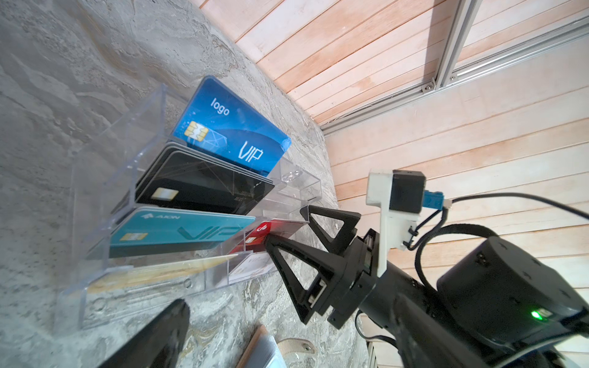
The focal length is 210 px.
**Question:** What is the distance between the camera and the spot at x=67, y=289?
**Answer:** 4.7 in

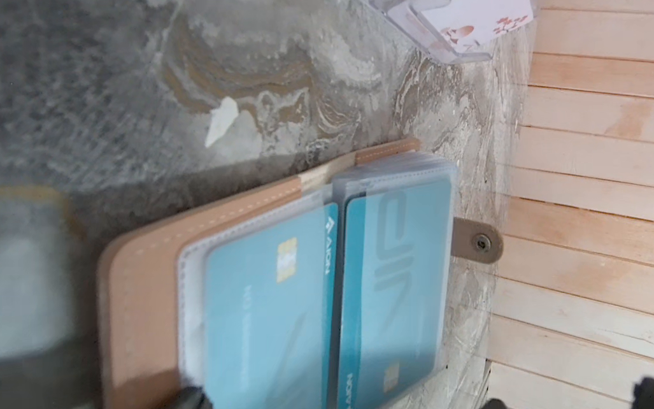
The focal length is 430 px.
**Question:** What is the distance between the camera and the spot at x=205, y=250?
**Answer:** 4.1 in

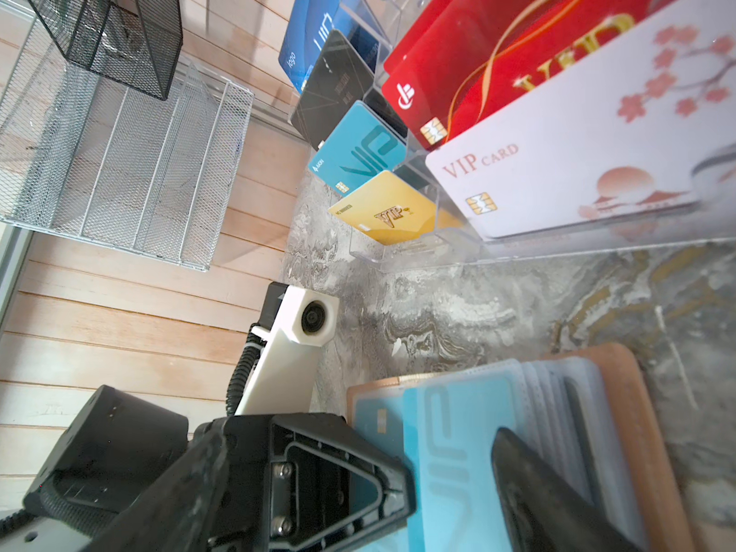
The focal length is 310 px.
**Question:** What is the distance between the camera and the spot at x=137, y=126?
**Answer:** 20.7 in

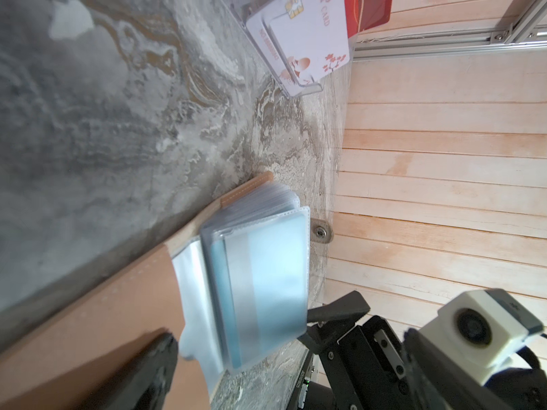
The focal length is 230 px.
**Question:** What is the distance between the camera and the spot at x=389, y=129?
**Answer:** 26.0 in

